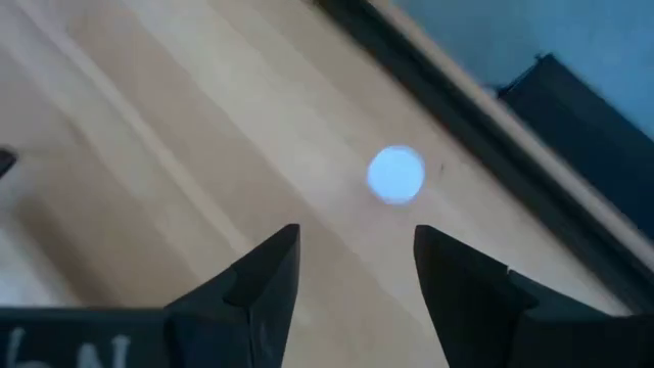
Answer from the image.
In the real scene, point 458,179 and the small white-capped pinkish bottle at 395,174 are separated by 75 mm, point to point.
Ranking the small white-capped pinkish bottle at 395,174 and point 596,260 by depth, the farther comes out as point 596,260.
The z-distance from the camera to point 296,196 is 228 mm.
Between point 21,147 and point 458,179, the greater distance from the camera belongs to point 21,147.
